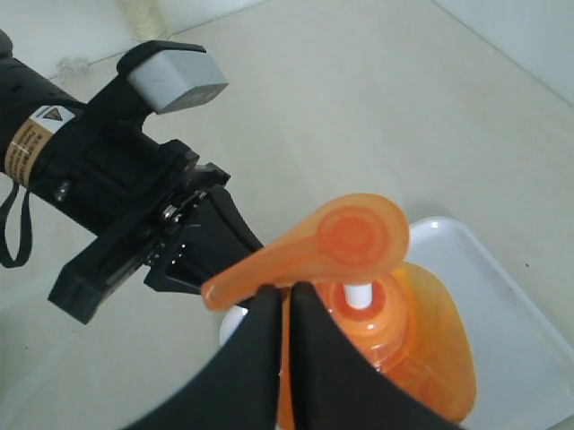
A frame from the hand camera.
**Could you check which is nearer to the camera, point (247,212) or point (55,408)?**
Point (55,408)

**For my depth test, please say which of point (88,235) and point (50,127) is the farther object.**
Point (88,235)

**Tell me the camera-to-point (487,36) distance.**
61 centimeters

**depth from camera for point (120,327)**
43 centimeters

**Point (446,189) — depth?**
47 centimeters

